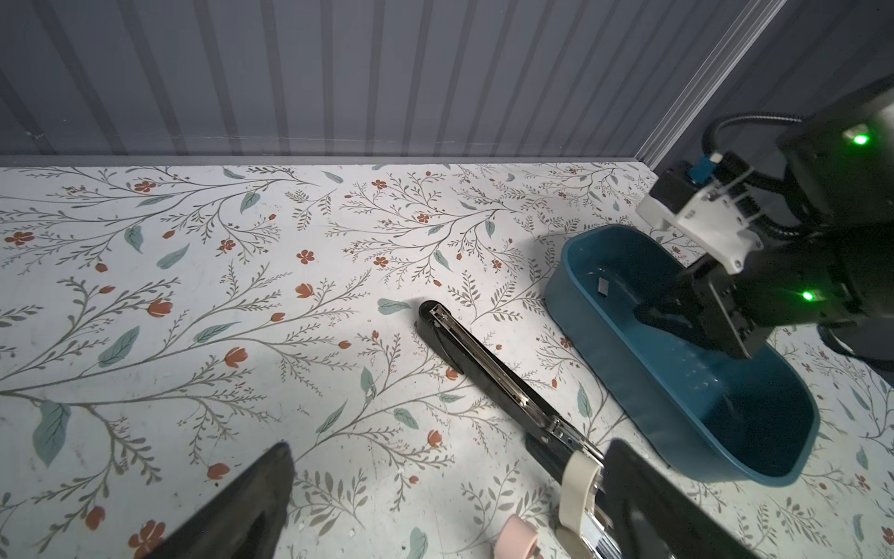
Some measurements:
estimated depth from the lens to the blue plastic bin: 32.7 centimetres
